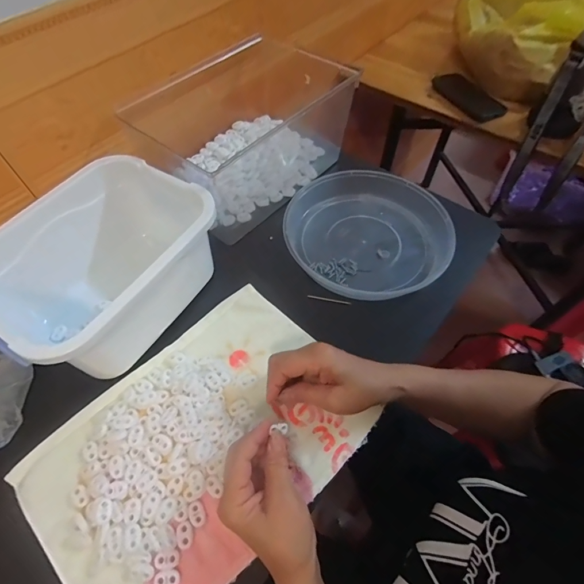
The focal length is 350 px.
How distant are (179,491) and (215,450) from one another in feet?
0.165

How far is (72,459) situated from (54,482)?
25 millimetres

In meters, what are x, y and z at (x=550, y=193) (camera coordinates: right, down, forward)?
(0.562, -0.212, 0.778)

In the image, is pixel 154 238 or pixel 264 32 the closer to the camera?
pixel 154 238

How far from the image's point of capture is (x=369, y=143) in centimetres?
120.5

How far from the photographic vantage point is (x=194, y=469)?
0.342 m

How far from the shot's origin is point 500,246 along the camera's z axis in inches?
53.22

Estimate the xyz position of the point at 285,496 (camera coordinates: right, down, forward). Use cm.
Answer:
(-0.5, 17.1, 28.2)

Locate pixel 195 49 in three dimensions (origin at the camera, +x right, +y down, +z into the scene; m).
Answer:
(-0.154, -0.381, 0.568)

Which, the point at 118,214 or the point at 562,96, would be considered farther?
the point at 562,96

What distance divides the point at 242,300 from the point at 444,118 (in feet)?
2.132

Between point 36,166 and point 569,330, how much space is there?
4.677 ft

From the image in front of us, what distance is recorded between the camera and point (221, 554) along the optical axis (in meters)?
0.313

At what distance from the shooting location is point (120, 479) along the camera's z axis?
1.105 feet

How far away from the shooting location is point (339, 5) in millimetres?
1097

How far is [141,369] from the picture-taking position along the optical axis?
412 millimetres

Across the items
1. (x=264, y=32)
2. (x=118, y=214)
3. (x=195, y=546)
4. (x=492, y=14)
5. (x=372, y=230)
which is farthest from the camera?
(x=492, y=14)

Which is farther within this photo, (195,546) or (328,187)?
(328,187)

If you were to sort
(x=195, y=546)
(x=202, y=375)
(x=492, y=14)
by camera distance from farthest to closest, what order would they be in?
(x=492, y=14) > (x=202, y=375) > (x=195, y=546)

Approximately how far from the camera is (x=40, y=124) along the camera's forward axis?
0.436m

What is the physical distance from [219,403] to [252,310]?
127mm

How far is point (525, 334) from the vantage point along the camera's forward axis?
768 mm

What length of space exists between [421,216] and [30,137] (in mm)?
541
